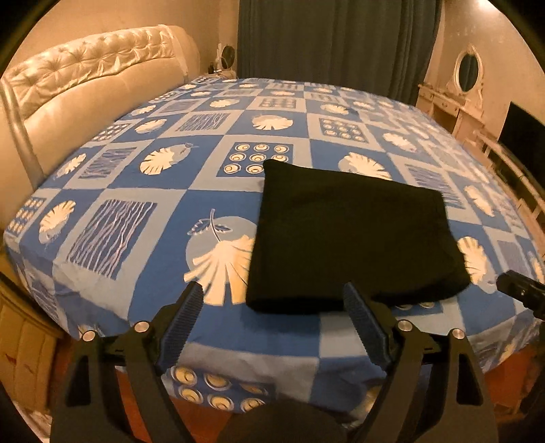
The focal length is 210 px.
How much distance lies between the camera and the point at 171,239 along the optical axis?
0.917 ft

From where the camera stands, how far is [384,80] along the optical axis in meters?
2.201

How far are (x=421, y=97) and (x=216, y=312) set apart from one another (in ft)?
11.631

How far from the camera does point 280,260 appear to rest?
21.1 cm

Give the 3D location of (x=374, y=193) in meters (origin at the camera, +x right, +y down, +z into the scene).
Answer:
(0.147, -0.050, 0.274)

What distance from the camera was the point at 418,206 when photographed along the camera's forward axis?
25.7cm

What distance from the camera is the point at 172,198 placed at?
34.3 centimetres

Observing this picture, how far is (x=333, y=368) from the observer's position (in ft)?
0.581

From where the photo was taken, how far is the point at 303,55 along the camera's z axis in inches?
84.32

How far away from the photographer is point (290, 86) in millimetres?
1124

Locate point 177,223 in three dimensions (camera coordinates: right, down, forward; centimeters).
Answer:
(-14.9, -0.6, 30.2)

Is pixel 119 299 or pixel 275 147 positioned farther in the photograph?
pixel 275 147

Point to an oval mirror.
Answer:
[468, 70]

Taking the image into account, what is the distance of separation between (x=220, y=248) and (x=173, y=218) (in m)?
0.107

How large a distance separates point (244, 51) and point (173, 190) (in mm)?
3044

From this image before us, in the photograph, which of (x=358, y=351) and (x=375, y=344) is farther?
(x=358, y=351)

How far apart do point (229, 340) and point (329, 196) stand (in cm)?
22.0

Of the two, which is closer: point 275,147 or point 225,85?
point 275,147

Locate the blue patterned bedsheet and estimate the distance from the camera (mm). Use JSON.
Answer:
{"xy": [163, 211], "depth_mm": 319}

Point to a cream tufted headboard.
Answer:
[95,67]

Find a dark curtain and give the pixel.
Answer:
(337, 37)

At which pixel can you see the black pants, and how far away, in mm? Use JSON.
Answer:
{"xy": [351, 235], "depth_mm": 232}
